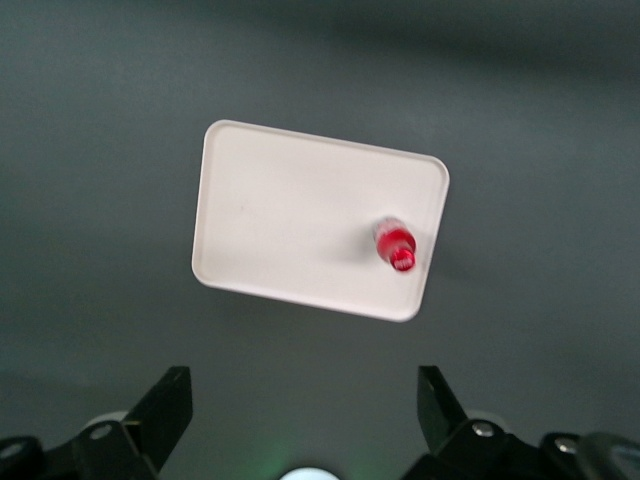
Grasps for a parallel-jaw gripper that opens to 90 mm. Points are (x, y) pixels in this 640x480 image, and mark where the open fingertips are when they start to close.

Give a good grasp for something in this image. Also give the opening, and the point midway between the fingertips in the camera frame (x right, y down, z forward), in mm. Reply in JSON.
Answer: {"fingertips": [[375, 237], [424, 264]], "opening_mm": 72, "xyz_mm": [96, 13, 489]}

